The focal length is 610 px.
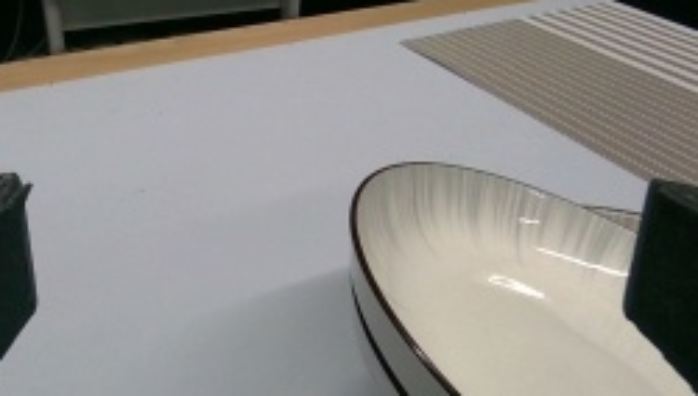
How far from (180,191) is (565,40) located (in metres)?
0.404

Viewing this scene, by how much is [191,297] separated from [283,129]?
0.522ft

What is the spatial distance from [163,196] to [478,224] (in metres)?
0.163

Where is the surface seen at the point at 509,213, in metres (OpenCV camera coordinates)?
(0.070, 0.006, 0.281)

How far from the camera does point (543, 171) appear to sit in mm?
386

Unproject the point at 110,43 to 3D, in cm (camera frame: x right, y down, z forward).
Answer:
(-68.5, -44.5, 164.9)

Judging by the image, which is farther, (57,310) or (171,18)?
(171,18)

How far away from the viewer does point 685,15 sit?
3.028 feet

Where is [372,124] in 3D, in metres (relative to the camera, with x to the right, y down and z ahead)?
(0.015, -0.050, 0.411)

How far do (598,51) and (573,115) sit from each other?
0.471ft

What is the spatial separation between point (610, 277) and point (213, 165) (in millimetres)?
211

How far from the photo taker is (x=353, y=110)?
0.426 metres

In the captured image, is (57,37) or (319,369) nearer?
(319,369)

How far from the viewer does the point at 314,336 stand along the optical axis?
0.842 ft

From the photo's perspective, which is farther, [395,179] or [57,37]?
[57,37]

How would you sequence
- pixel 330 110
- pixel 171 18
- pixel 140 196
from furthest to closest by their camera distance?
pixel 171 18, pixel 330 110, pixel 140 196

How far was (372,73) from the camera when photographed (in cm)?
47.8

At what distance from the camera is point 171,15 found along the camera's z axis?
1.697 meters

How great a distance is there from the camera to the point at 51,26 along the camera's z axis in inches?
58.86

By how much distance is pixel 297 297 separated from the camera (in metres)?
0.274

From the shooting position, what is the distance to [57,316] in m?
0.243

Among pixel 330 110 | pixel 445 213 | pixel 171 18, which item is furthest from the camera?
pixel 171 18

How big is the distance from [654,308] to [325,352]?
17.1 centimetres
